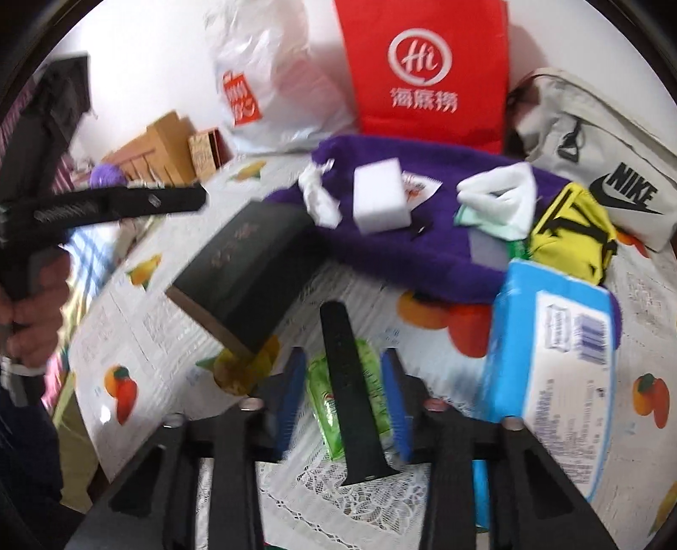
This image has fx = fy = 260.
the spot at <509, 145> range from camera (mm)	296
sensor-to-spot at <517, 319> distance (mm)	119
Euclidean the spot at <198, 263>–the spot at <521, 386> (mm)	233
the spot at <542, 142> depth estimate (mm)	241
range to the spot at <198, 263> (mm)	190
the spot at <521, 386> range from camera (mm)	96
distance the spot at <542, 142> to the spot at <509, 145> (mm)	61
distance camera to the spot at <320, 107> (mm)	358
